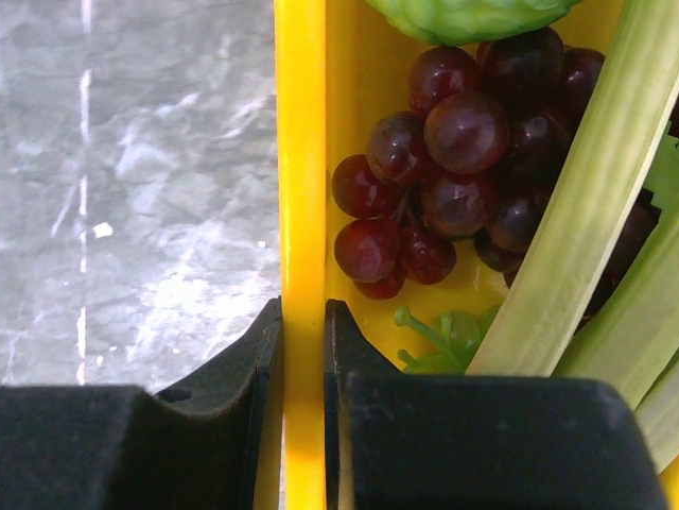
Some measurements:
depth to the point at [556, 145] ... 4.6in
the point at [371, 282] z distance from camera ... 5.8in
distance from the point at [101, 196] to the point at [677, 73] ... 7.5in
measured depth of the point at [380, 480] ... 1.2in
